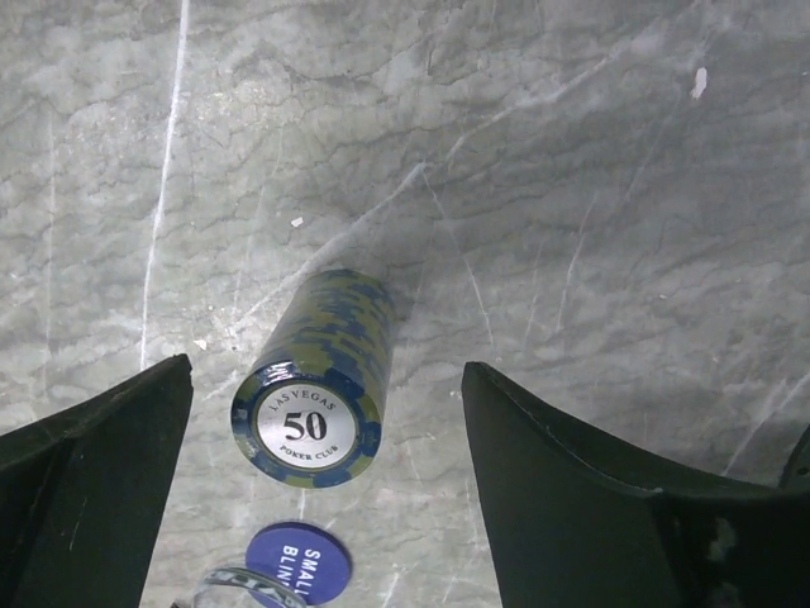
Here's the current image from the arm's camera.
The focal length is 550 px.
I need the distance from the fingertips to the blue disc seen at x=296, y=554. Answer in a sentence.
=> The distance from the fingertips to the blue disc seen at x=296, y=554 is 136 millimeters.
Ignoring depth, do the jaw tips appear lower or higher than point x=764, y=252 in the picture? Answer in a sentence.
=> The jaw tips are lower in the picture.
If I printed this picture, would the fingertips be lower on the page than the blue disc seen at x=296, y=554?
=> No.
